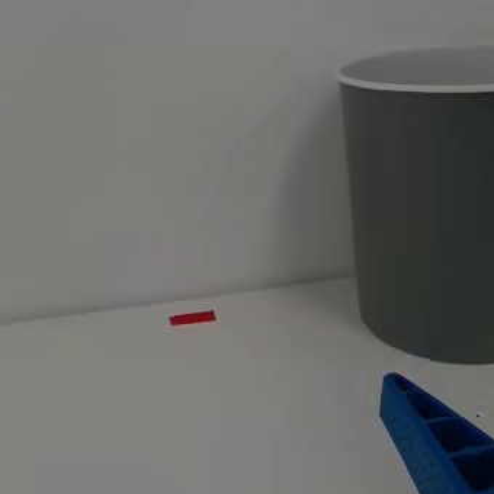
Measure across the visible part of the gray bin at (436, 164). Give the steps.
True span ≈ 28.3 cm
Edges: (430, 50), (430, 358)
Span in the image = 358 - 50 = 308 px
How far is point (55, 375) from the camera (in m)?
0.509
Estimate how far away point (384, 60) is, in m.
0.528
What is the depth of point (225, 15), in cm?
50.3
